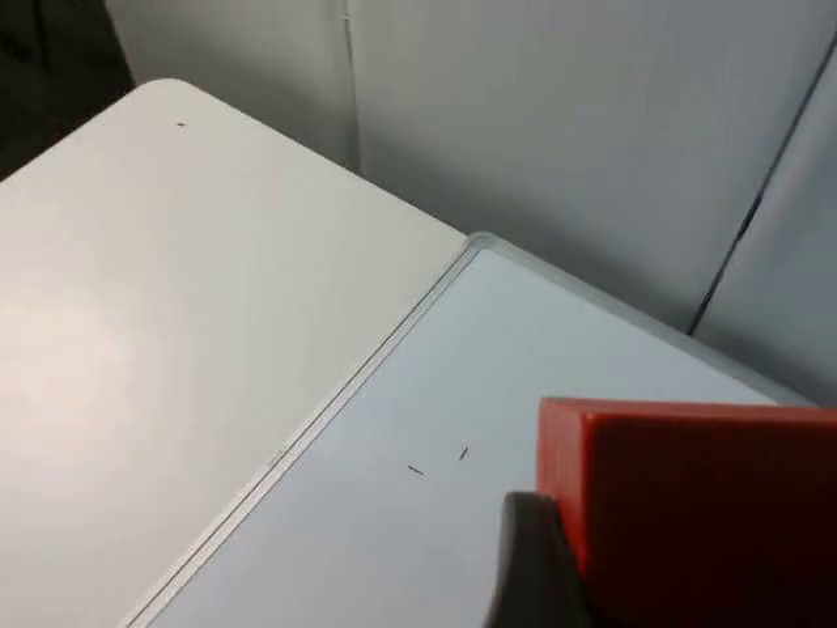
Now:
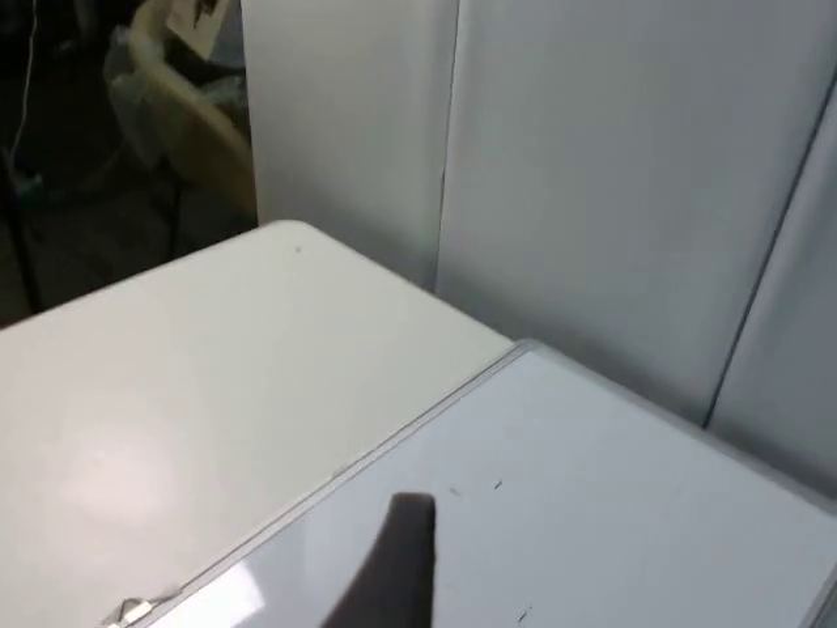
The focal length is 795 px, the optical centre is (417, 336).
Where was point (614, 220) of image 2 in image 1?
[579, 92]
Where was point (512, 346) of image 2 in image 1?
[463, 244]
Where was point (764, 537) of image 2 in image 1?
hidden
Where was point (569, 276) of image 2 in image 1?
[525, 154]
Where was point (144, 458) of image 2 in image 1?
[39, 481]
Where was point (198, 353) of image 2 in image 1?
[80, 313]
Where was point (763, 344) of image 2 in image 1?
[769, 246]
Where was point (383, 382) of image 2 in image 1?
[315, 321]
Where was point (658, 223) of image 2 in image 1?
[638, 98]
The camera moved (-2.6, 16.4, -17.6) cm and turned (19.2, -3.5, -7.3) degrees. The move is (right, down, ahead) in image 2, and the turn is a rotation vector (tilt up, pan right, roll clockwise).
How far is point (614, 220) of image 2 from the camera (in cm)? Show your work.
Same point in image 1: (579, 92)
Lens distortion: small
Without the rotation = (579, 92) rotated by (-19.2, 3.5, 7.3) degrees = (635, 388)
Parallax in y = 388 - 220 = 168 px
Pixels from centre = 388 - 336 = 52 px
Depth = (focal length × move down - pixels from centre × move ahead) / parallax = (795 × 16.4 - 52 × (-17.6)) / 168 = (13038 - (-915.2)) / 168 = 13953.2 / 168 = 83.1 cm
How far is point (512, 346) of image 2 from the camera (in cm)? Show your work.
Same point in image 1: (463, 244)
Lens distortion: small
Without the rotation = (463, 244) rotated by (-19.2, 3.5, 7.3) degrees = (508, 523)
Parallax in y = 523 - 346 = 177 px
Pixels from centre = 523 - 336 = 187 px
Depth = (focal length × move down - pixels from centre × move ahead) / parallax = (795 × 16.4 - 187 × (-17.6)) / 177 = (13038 - (-3291.2)) / 177 = 16329.2 / 177 = 92.3 cm
